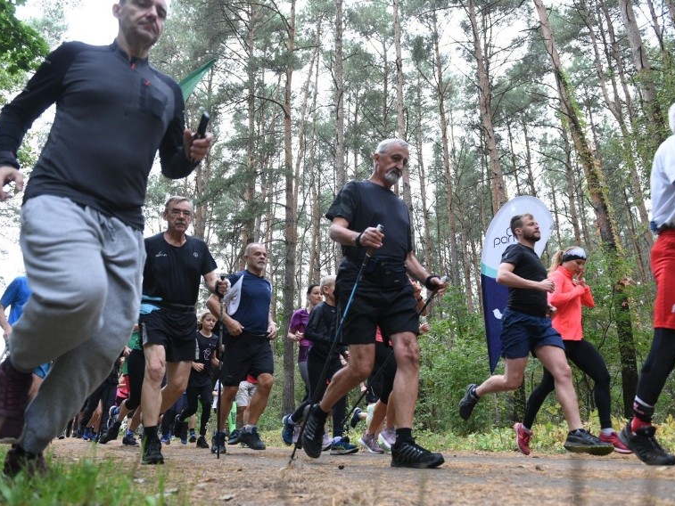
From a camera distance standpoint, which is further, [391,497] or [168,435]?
[168,435]

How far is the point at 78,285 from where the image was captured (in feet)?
8.39

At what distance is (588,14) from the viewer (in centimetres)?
2205

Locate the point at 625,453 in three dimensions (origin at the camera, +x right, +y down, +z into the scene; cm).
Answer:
(270, 188, 602)

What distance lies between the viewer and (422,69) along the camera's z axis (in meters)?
33.1

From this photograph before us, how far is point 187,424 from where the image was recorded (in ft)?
39.6

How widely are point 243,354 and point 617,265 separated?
7.84 metres

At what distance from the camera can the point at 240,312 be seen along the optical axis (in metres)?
7.83

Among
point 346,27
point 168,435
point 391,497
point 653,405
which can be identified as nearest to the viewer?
point 391,497

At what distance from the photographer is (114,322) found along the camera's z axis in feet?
9.73

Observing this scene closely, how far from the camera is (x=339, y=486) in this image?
3.35 m

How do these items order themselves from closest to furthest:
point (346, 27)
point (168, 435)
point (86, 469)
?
point (86, 469)
point (168, 435)
point (346, 27)

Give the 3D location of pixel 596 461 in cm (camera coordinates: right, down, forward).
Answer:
(207, 167, 512)

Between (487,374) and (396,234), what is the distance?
33.5ft

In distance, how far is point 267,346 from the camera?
7.99 m

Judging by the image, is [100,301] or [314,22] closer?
[100,301]

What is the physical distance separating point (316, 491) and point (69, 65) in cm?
245

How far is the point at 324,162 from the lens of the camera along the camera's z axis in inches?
1520

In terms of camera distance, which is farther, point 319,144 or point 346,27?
point 319,144

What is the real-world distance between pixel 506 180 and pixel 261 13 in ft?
64.9

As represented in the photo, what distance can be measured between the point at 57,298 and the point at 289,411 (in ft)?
55.5

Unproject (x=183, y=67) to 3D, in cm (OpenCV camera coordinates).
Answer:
(-578, -697, 2395)

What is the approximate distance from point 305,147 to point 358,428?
820 inches
